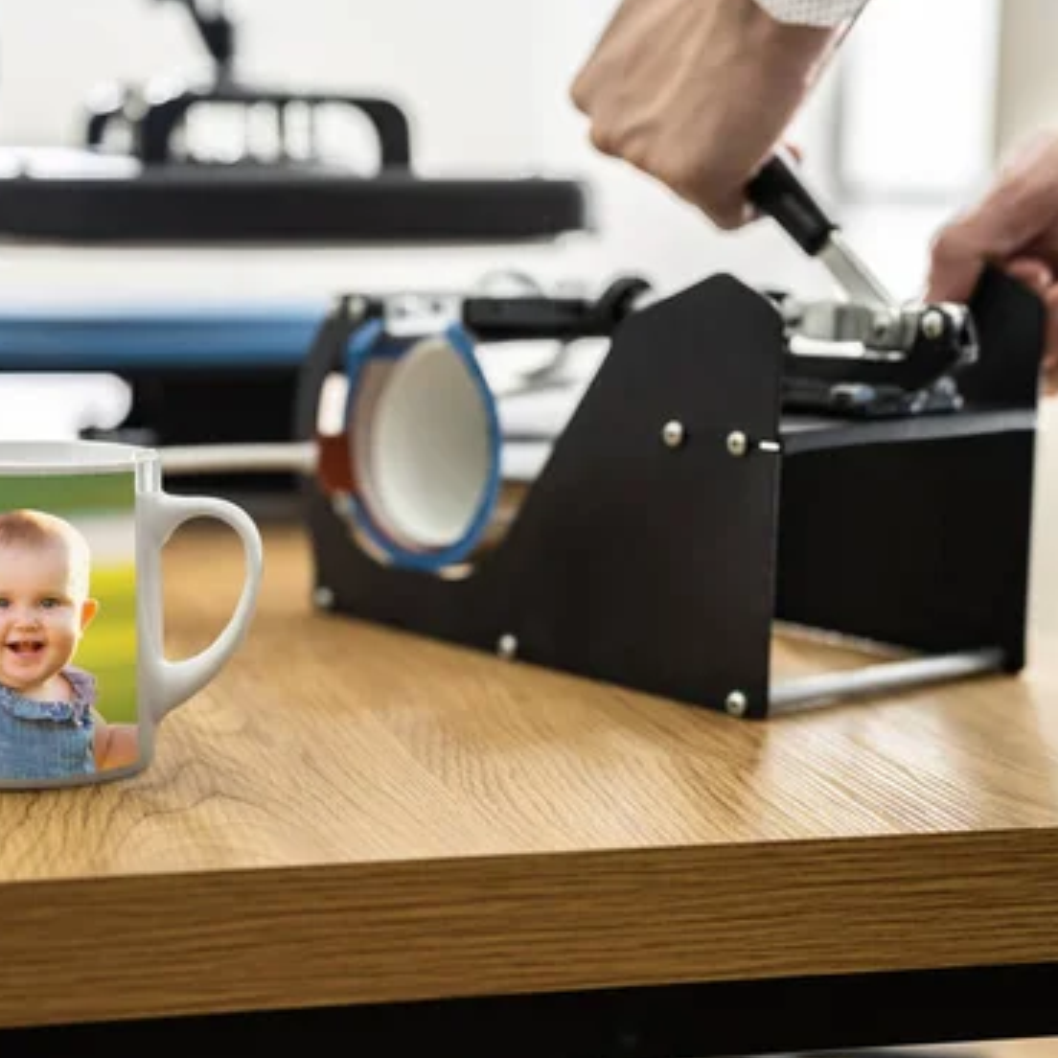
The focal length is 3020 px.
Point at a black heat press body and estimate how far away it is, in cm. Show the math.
Pixel: (734, 493)
Opposite edges: (309, 521), (1033, 464)
Span in the image = √((1033 − 309)² + (521 − 464)²) = 726 px
Physical span ≈ 25.8 cm
Depth = focal length × physical span ÷ span in the image = 3020 × 25.8 ÷ 726 = 107.3 cm
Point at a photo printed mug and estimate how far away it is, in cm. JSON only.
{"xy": [35, 610], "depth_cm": 93.0}
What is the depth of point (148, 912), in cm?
86.2
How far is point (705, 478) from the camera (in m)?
1.03
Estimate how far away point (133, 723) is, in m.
0.95
